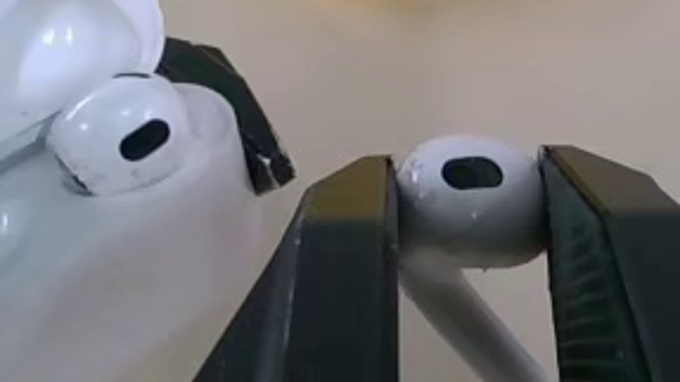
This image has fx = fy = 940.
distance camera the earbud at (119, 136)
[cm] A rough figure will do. approximately 12 centimeters
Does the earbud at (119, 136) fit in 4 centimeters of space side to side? yes
